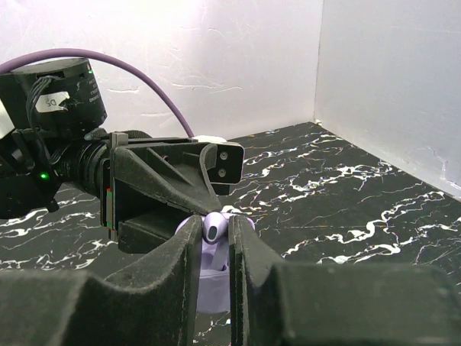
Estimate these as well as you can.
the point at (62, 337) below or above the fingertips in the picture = below
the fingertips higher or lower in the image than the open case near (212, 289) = higher
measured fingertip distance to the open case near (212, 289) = 0.035 m
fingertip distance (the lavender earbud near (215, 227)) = 0.005 m
